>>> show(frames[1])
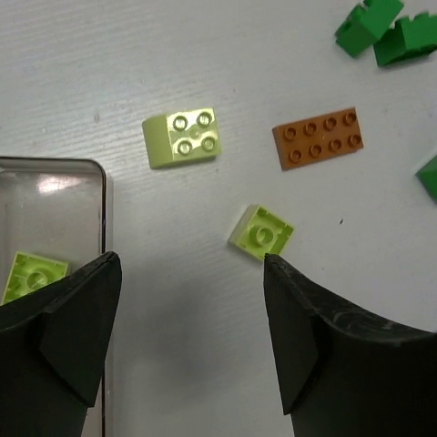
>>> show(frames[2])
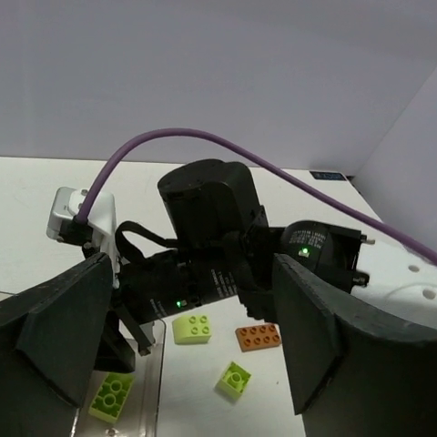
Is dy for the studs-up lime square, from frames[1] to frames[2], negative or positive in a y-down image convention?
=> Positive.
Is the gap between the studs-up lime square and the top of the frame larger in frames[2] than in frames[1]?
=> Yes.
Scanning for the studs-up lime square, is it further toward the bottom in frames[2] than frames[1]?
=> Yes.
